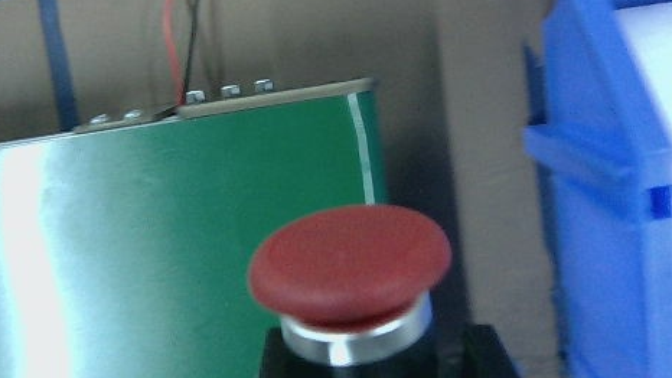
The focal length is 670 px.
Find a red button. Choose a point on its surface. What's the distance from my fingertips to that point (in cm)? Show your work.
Where the fingertips would meet: at (379, 367), depth ≈ 16.0 cm
Red button: at (338, 269), depth ≈ 13.1 cm
Ahead = object depth - fingertip depth = 13.1 - 16.0 = -2.9 cm
Right of the fingertips ≈ -1.0 cm
Down from the fingertips ≈ -3.0 cm
Straight-line distance = √(ahead² + right² + down²) = √((-2.9)² + (-1.0)² + (-3.0)²) = 4.3 cm
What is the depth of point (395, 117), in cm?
34.3
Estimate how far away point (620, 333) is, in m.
0.256
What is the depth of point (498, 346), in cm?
14.4
